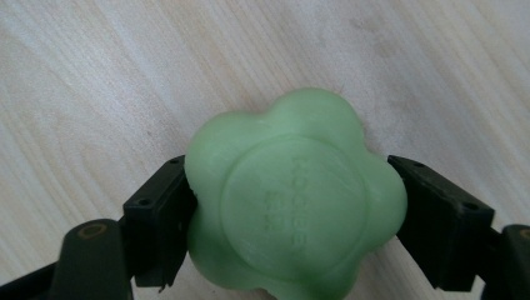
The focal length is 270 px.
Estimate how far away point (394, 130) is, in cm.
10.4
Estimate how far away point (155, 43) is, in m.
0.101
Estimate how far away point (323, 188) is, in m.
0.061
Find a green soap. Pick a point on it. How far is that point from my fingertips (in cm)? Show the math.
Where the fingertips would meet: pixel (286, 165), depth ≈ 11.2 cm
Green soap: pixel (303, 196), depth ≈ 6.1 cm
Forward = object depth − fingertip depth = 6.1 − 11.2 = -5.1 cm
Right of the fingertips ≈ 0.0 cm
Down from the fingertips ≈ 0.4 cm
Total distance = √(forward² + right² + down²) = √((-5.1)² + 0.0² + 0.4²) = 5.1 cm
